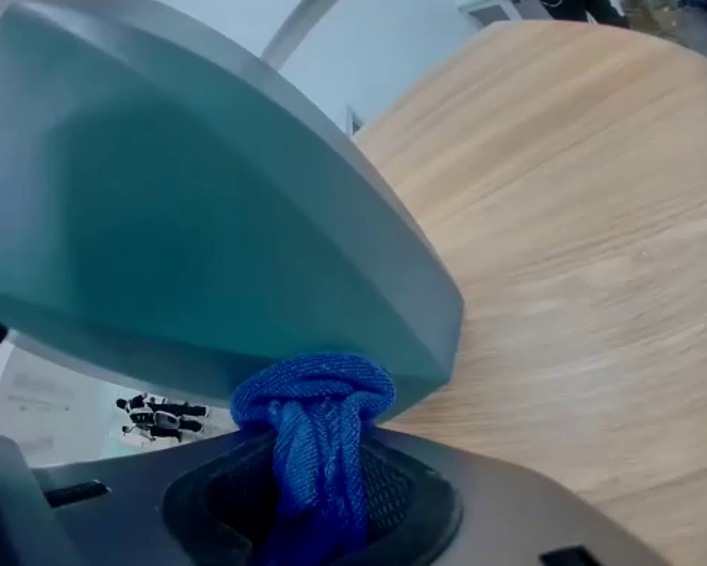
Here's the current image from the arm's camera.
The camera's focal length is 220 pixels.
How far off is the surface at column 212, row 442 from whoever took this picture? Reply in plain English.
The surface at column 212, row 442 has a depth from the camera of 0.057 meters.
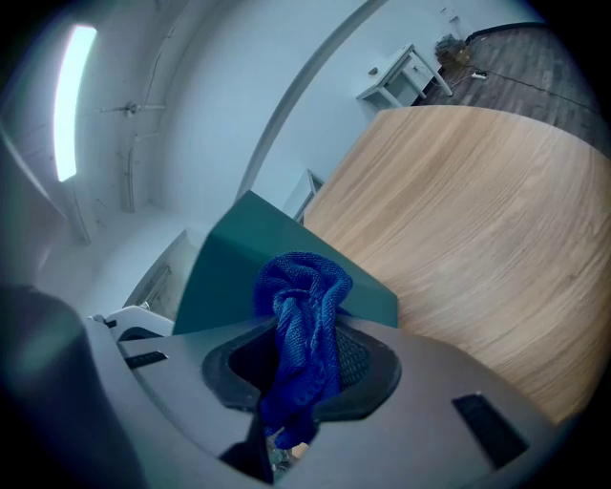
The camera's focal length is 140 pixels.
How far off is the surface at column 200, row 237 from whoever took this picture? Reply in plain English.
The surface at column 200, row 237 has a depth from the camera of 2.338 meters.
